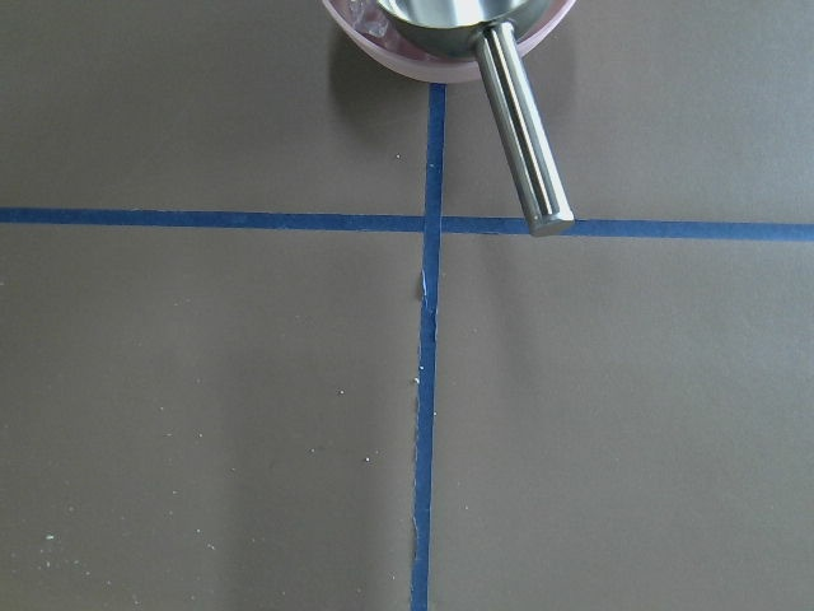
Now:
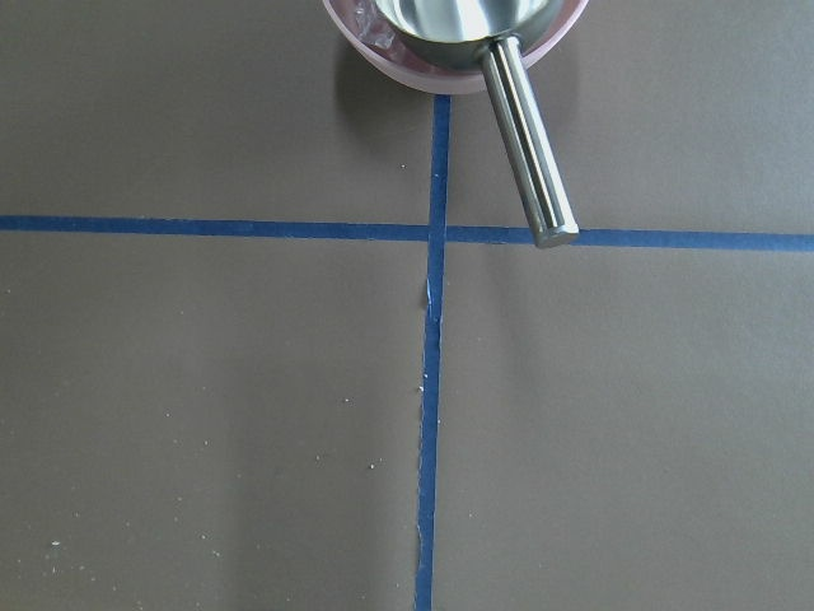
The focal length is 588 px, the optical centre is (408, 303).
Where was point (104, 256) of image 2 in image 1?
[97, 248]
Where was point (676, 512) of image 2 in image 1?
[673, 504]
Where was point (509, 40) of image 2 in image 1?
[503, 25]
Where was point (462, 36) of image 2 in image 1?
[455, 21]
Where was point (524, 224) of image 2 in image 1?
[520, 214]
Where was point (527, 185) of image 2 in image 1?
[521, 172]
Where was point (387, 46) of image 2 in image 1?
[381, 34]
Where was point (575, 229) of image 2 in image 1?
[570, 217]
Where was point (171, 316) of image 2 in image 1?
[164, 308]
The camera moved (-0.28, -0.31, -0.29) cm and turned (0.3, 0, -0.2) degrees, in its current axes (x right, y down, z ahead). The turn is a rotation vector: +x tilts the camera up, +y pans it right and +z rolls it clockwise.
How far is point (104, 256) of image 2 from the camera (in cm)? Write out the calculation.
In image 1: (97, 248)
Lens distortion: small
With the camera's turn undone = (97, 248) rotated by (-0.3, 0, 0.2) degrees = (97, 250)
Parallax in x = 97 − 104 = -7 px, too small to triangulate
Estimated depth ≈ 37.5 cm
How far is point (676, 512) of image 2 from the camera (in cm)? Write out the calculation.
In image 1: (673, 504)
Lens distortion: small
With the camera's turn undone = (673, 504) rotated by (-0.3, 0, 0.2) degrees = (673, 508)
Parallax in y = 508 − 512 = -4 px, too small to triangulate
Estimated depth ≈ 34.5 cm
